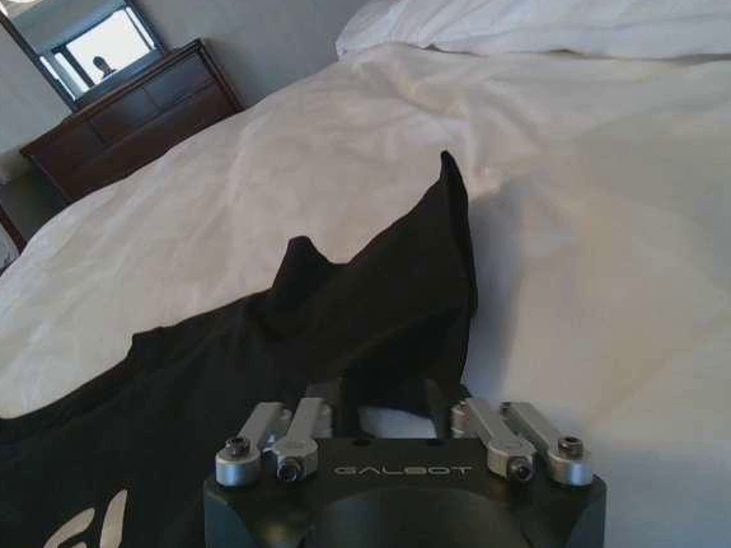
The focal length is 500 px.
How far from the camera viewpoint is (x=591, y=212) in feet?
0.89

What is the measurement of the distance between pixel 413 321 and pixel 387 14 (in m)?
0.95

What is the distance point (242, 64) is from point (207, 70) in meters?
0.49

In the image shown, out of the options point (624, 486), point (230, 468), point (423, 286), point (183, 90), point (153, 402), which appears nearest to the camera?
point (230, 468)

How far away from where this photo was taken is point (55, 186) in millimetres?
2766

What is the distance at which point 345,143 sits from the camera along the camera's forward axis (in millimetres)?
604

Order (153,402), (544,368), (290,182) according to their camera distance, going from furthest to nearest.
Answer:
(290,182)
(153,402)
(544,368)

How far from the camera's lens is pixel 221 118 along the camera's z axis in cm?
280.7

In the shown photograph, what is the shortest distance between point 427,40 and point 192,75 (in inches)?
89.08

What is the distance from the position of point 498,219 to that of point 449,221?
0.03m

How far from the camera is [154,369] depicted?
396 millimetres

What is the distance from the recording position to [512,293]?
25.6cm

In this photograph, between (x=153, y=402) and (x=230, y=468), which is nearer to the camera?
(x=230, y=468)

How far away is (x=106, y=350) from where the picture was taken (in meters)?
0.46

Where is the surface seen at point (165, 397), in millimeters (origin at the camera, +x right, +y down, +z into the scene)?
(-132, 82, 327)

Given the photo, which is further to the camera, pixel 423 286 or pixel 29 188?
pixel 29 188

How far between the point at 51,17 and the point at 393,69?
2.91 metres

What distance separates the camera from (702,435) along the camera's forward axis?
0.528ft

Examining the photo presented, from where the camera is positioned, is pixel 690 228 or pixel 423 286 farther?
pixel 423 286

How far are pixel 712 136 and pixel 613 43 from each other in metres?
0.21

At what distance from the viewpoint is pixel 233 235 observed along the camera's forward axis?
21.36 inches

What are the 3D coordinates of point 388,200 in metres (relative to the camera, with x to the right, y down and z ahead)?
(0.020, -0.065, 0.441)

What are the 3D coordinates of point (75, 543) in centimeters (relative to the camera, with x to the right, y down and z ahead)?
(-16.0, 14.9, 26.9)
